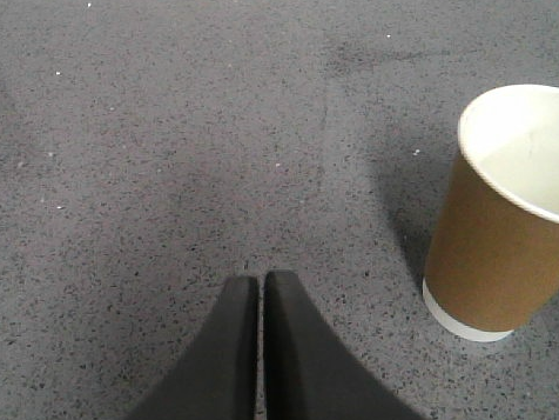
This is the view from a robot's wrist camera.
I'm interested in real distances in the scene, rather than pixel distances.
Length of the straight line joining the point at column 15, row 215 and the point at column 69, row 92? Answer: Around 0.130m.
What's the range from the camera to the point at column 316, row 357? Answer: Approximately 0.086m.
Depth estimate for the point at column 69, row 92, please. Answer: I'd say 0.470m.
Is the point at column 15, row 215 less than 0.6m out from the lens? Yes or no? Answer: Yes
